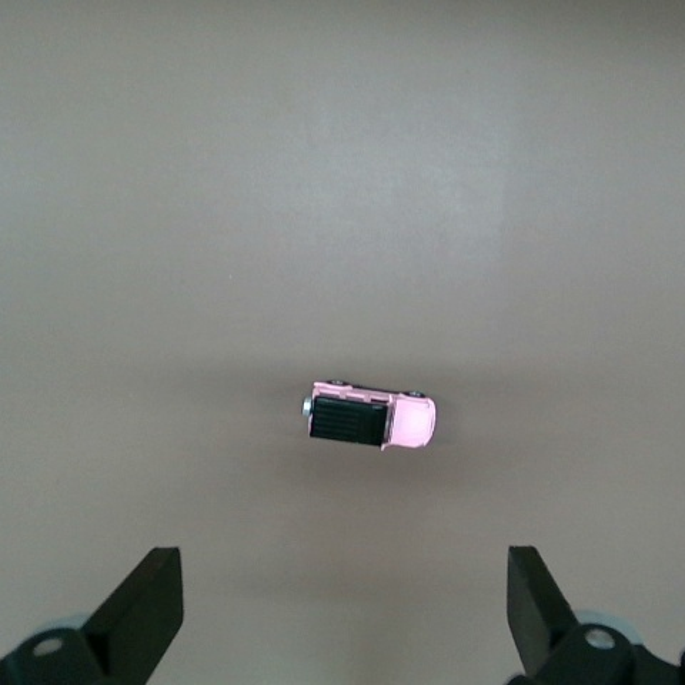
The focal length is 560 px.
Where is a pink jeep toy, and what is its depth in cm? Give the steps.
Location: (346, 413)
Opposite edges: (303, 406), (433, 425)
Span in the image = √((433 - 303)² + (425 - 406)²) = 131 px
True span ≈ 13.0 cm
Depth = focal length × true span / span in the image = 560 × 13.0 / 131 = 55.6 cm
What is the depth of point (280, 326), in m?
0.569
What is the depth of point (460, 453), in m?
0.586
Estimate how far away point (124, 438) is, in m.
0.587
